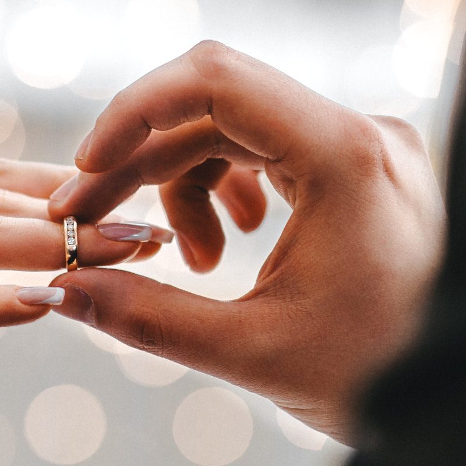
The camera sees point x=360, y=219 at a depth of 22.7 centimetres.
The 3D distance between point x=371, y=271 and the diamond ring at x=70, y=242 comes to 10.7 centimetres.
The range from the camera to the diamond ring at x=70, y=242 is 26.0 centimetres.
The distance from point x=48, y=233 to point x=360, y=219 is 11.0 centimetres.
